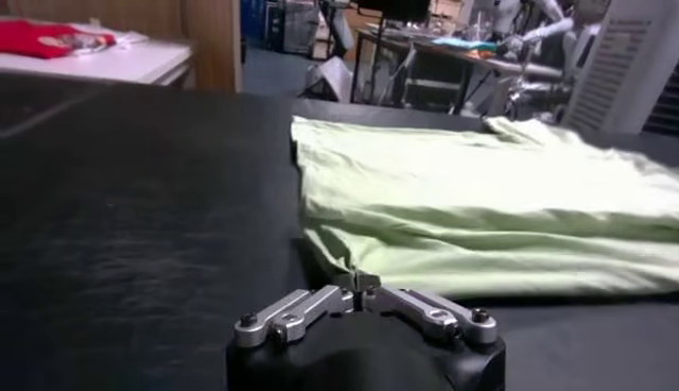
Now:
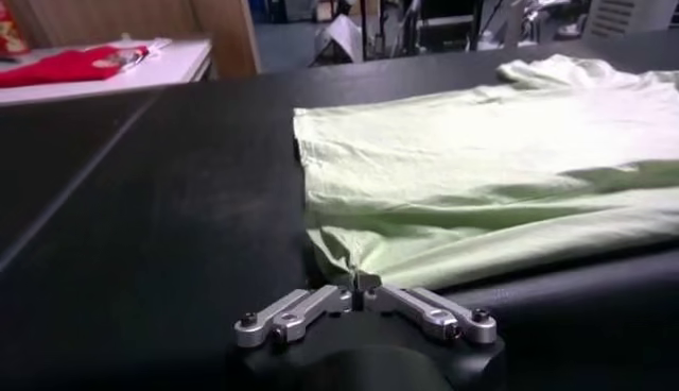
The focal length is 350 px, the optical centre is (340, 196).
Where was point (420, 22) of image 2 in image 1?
[409, 80]
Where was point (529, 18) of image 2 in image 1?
[512, 98]
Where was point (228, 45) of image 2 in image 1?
[211, 57]
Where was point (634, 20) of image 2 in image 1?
[609, 121]
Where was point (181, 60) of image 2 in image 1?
[152, 59]
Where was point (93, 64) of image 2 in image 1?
[40, 39]
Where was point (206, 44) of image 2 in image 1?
[186, 49]
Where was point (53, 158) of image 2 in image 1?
out of view
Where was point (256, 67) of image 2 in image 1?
[235, 85]
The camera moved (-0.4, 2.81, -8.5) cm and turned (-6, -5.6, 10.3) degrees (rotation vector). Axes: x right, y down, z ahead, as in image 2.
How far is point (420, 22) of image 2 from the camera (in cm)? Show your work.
Match in image 1: (409, 80)
Lens distortion: small
Without the rotation = (409, 80) rotated by (6, 5.6, -10.3) degrees = (422, 20)
Shift in x = 422 - 420 = 2 px, too small to triangulate
Depth ≈ 376.4 cm
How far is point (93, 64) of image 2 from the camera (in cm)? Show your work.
Match in image 1: (40, 39)
Lens distortion: small
Without the rotation = (40, 39) rotated by (6, 5.6, -10.3) degrees = (59, 60)
Shift in x = 59 - 93 = -34 px
Pixels from centre = 59 - 340 = -281 px
Depth = (focal length × move right - pixels from centre × move ahead) / shift = (350 × (-0.4) - (-281) × (-8.5)) / (-34) = (-140 - 2388.5) / (-34) = -2528.5 / (-34) = 74.4 cm
